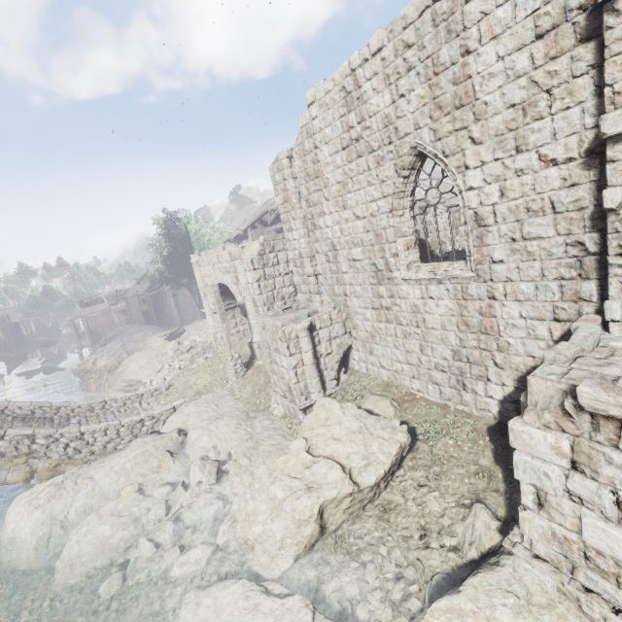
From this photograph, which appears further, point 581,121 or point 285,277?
point 285,277

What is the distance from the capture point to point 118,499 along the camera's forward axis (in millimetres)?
9984

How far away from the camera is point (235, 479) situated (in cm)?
938

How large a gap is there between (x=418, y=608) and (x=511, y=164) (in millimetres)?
8218

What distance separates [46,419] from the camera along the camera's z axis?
14.3 meters

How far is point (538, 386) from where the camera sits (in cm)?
438

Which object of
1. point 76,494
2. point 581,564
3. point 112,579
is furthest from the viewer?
point 76,494

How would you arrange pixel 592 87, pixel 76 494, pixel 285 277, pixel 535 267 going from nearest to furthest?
pixel 592 87 < pixel 535 267 < pixel 76 494 < pixel 285 277

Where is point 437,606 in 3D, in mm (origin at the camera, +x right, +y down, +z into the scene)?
(1905, 4446, 4672)

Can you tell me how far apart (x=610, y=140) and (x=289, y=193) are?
8.84m

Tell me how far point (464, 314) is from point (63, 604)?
12.6 meters

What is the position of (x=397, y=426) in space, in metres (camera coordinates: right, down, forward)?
(2.02, 2.70, 7.29)

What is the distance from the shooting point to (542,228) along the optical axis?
5953mm

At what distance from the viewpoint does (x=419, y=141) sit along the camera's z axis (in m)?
7.40

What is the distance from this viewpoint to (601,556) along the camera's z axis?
3961 mm

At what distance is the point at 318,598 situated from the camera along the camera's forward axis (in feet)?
19.6

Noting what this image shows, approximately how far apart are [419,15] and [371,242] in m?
5.12

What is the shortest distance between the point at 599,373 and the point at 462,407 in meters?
4.57

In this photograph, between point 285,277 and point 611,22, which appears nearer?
point 611,22

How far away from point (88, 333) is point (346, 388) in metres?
68.3

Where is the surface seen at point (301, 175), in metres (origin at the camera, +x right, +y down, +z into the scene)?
(-0.33, -4.85, 11.12)

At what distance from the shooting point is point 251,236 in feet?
92.7

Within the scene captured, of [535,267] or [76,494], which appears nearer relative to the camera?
[535,267]
